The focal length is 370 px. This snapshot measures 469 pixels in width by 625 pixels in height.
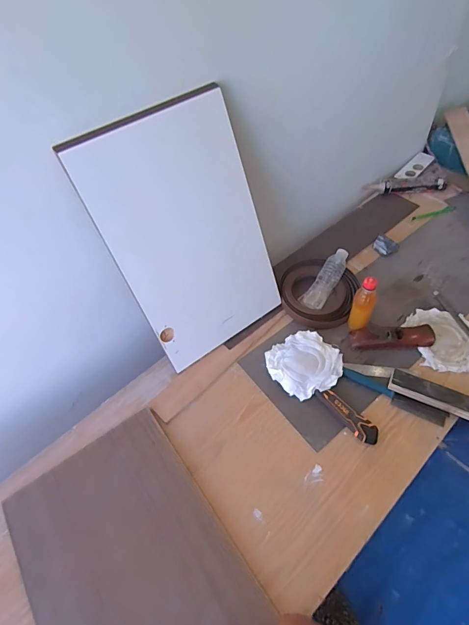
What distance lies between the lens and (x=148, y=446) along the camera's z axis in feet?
2.68

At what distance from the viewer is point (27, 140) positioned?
25.40 inches

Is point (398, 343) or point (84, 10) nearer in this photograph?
point (84, 10)

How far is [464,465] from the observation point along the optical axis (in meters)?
1.31

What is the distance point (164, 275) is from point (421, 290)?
69.9 centimetres

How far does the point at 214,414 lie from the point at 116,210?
0.49 metres

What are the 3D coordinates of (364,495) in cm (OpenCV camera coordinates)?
(25.6, 36.1, 73.8)

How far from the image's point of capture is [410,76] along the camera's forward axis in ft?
3.69

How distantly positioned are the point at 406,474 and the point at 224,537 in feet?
1.25

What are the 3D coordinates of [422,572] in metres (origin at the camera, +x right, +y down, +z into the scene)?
(0.557, 0.772, 1.112)

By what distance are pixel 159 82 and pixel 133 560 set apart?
0.92 m

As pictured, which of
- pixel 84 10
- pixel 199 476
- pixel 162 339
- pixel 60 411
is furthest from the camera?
pixel 60 411

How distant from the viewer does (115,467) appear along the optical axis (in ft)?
2.60

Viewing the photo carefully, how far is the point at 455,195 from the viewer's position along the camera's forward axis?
4.135 ft

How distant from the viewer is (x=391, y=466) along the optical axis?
0.77 meters

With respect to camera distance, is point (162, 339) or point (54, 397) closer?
point (162, 339)

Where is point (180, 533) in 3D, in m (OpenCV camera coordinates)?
(-0.103, 0.423, 0.716)

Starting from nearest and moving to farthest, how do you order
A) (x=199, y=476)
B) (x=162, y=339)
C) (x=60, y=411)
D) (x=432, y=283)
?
(x=199, y=476) < (x=162, y=339) < (x=432, y=283) < (x=60, y=411)

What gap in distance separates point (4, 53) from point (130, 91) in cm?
25.2

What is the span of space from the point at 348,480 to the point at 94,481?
1.706 ft

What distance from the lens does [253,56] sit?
81.6cm

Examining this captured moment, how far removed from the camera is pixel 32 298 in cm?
90.9

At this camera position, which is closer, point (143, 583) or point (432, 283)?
point (143, 583)
